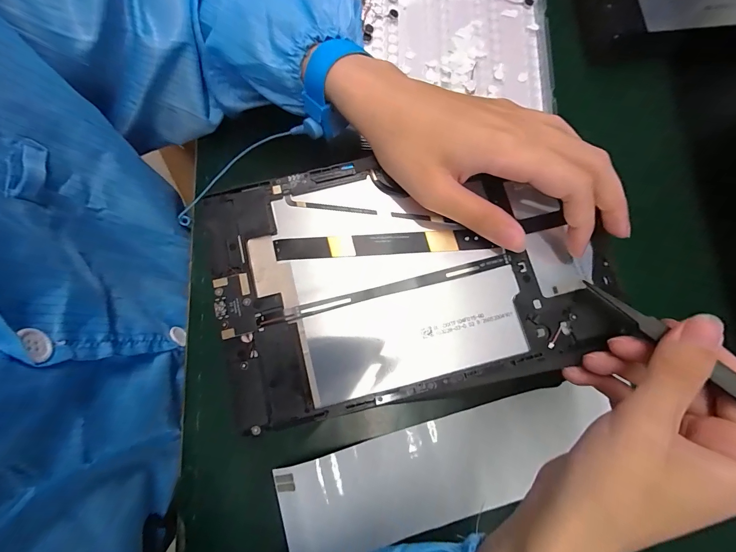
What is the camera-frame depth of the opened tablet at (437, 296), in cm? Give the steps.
Edge pixels: (223, 345), (607, 262)
Physical size across the view ~ 24.6 cm
Size in pixels = sqrt((607 - 223)**2 + (345 - 262)**2) = 393 px
Focal length ~ 330 px
Distance = focal length * physical size / size in pixels = 330 * 24.6 / 393 = 20.7 cm
